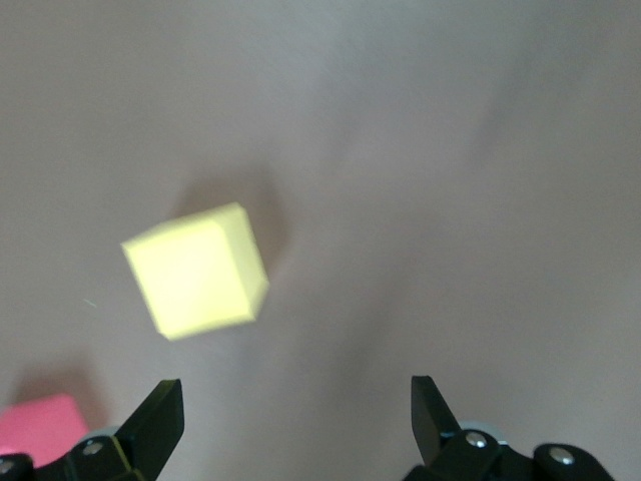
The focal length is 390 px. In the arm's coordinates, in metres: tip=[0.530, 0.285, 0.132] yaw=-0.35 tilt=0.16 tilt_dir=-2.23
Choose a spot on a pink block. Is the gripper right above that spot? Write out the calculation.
Pink block: at (43, 428)
Spot straight below the gripper: (315, 274)
Error right in the image ~ -0.227 m
Error up in the image ~ -0.130 m
Image right, in the arm's axes = (cos(yaw), sin(yaw)) = (cos(-0.35), sin(-0.35)) = (0.939, -0.343)
Image up, in the arm's axes = (-sin(yaw), cos(yaw)) = (0.343, 0.939)
Move = error right * image right + error up * image up = -0.227 * (0.939, -0.343) + (-0.130) * (0.343, 0.939) = (-0.258, -0.044) m
Goal = tip + move = (0.530, 0.285) + (-0.258, -0.044) = (0.272, 0.241) m
Distance to move = sqrt((-0.258)**2 + (-0.044)**2) = 0.262 m
Lined up (within 0.02 m)? 0.262 >= 0.02, so no
